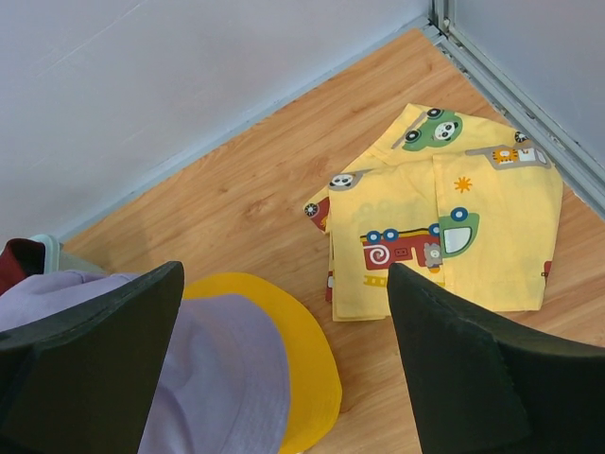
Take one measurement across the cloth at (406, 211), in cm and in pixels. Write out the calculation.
Actual size ≈ 30.1 cm
Opposite edges: (310, 217), (560, 202)
Apparent size = √((560 - 310)² + (217 - 202)²) = 250 px
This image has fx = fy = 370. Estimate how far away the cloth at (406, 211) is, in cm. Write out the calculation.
Distance = focal length × actual size / apparent size = 370 × 30.1 / 250 = 44.5 cm
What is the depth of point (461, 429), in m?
0.08
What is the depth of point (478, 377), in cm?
7.5
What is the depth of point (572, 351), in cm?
6.2
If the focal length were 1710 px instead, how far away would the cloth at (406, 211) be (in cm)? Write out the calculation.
Distance = focal length × actual size / apparent size = 1710 × 30.1 / 250 = 205.9 cm
